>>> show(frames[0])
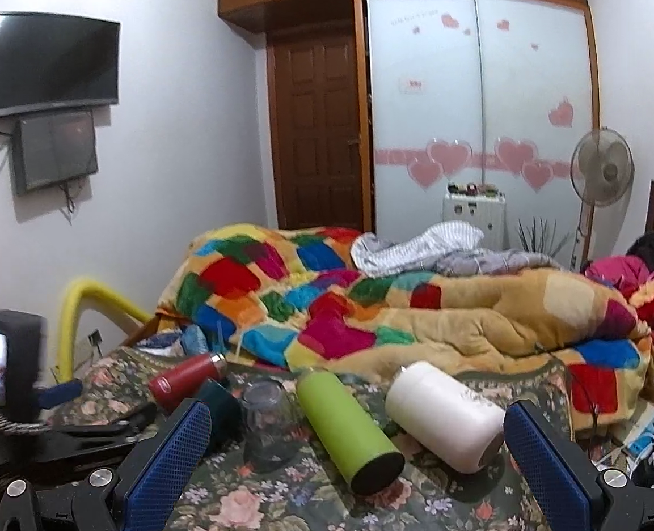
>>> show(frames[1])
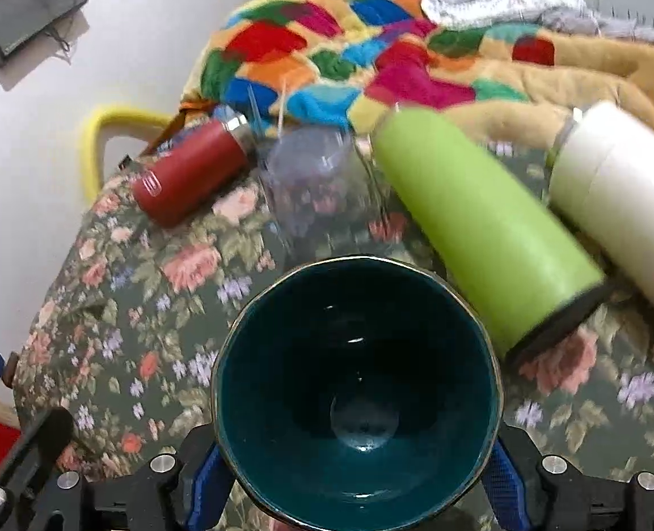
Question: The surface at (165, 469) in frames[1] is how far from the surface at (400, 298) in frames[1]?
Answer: 0.08 m

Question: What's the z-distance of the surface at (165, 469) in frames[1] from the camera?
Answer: 0.07 m

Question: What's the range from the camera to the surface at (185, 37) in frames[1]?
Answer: 1.34 m

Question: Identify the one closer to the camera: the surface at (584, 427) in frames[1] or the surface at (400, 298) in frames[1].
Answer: the surface at (400, 298) in frames[1]

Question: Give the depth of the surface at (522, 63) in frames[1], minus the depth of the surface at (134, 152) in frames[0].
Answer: -1.07 m

